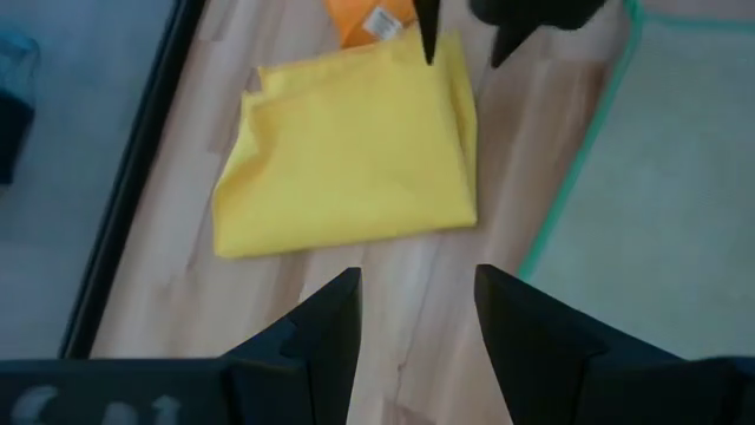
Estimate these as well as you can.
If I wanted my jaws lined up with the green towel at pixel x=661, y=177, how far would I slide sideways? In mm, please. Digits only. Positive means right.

158

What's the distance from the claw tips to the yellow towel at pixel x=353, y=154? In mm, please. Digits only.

216

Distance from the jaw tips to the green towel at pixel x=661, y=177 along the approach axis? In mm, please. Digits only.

127

